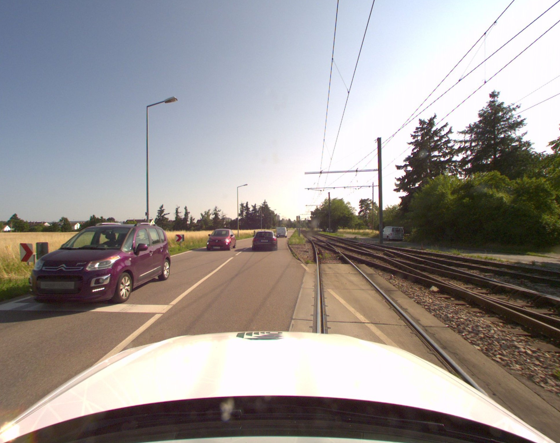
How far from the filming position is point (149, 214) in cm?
1507

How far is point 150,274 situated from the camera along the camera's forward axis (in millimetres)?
6751

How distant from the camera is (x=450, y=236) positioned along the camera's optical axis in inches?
1198

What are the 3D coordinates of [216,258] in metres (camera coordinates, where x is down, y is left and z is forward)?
(1.88, 3.36, 14.35)

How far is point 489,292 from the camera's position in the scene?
7.87 m

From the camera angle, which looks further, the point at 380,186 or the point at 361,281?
the point at 380,186

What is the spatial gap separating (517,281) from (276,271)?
736 centimetres

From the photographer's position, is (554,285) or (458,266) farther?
(458,266)

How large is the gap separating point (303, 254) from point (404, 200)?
43725 mm

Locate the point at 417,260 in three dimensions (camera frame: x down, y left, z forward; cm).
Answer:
(190, -659, 1436)

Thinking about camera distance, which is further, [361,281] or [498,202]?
[498,202]

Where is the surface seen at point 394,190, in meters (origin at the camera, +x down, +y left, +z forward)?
(-6.07, -22.26, 58.02)

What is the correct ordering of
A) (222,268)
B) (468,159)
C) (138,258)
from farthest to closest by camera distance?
1. (468,159)
2. (222,268)
3. (138,258)

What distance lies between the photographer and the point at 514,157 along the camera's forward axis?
39.9m

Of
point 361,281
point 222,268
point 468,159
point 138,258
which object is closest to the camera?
point 138,258

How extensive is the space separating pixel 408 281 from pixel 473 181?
73.5ft

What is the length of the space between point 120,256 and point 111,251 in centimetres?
22

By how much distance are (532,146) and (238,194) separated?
1675 inches

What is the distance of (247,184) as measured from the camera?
1774 inches

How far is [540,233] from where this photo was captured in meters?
21.5

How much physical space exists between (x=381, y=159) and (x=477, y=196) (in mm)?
8764

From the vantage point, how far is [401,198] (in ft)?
188

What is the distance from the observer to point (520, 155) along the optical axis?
131 ft
